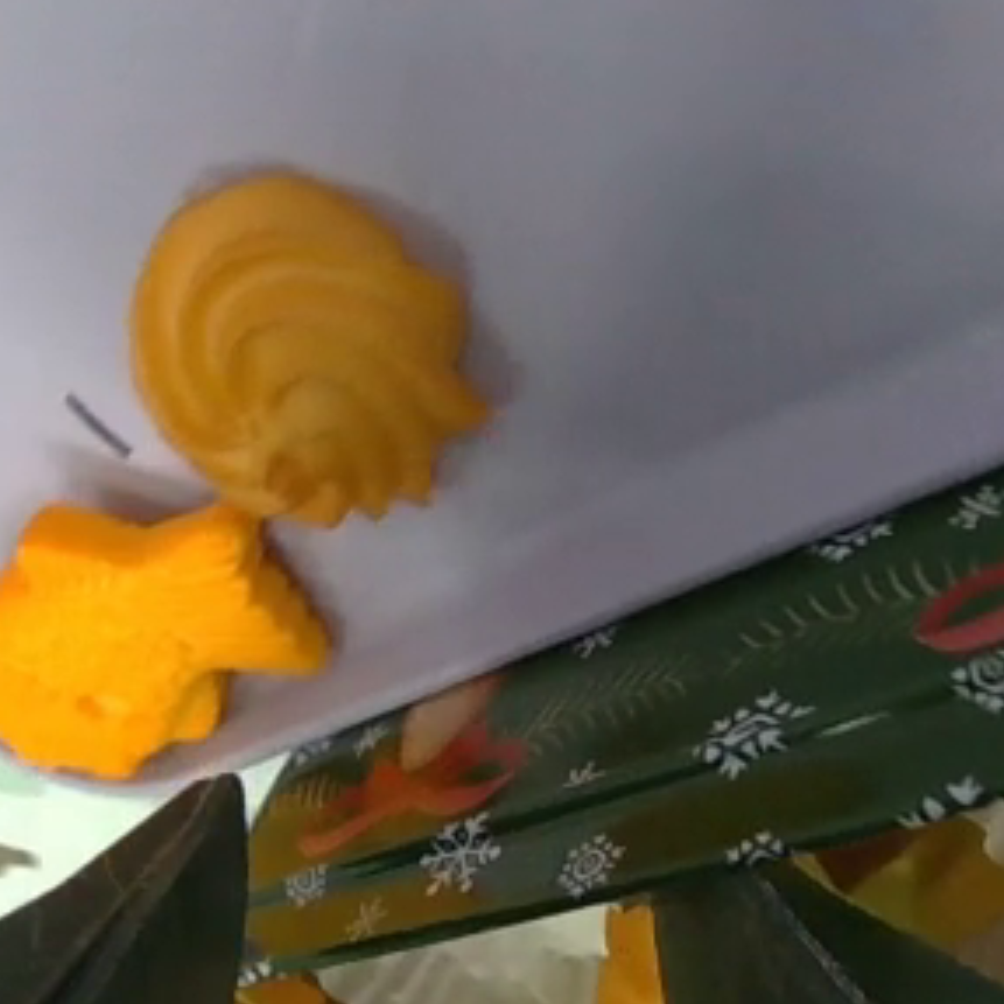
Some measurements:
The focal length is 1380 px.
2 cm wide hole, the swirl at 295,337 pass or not Nope
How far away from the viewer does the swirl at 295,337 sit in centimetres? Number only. 14.1
